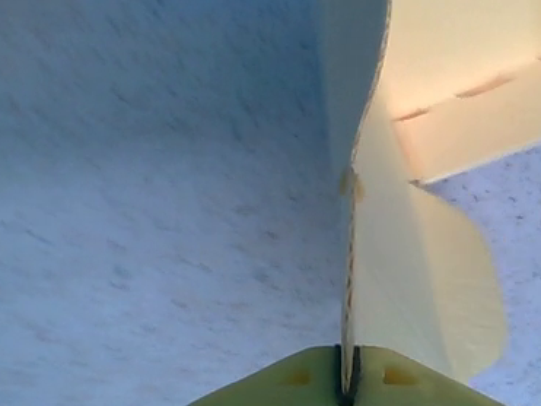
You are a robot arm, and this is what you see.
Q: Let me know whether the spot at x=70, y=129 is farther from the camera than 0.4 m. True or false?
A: false
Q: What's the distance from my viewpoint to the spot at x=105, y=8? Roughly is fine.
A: Roughly 29 cm.
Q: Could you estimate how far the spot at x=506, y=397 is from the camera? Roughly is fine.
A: The spot at x=506, y=397 sits about 28 cm away.
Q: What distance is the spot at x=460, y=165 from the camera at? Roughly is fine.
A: Depth: 27 cm.
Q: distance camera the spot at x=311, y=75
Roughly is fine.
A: 30 cm from the camera.
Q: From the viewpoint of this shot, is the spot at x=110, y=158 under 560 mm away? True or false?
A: true
